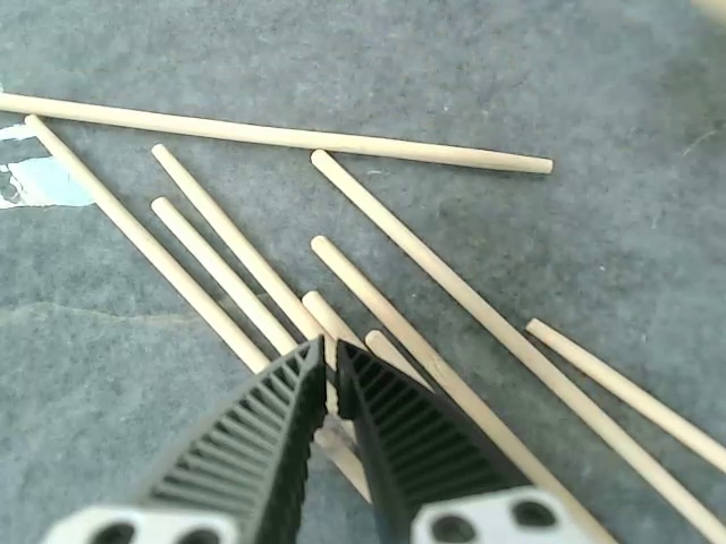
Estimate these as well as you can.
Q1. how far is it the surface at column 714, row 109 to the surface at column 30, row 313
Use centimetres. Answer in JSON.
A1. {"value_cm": 22.3}

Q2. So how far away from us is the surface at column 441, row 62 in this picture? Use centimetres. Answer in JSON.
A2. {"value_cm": 17.2}

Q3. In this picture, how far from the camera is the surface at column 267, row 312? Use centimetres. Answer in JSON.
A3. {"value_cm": 14.9}

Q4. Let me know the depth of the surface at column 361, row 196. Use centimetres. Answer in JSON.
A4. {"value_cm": 15.8}

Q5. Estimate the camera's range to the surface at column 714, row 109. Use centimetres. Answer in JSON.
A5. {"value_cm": 17.0}

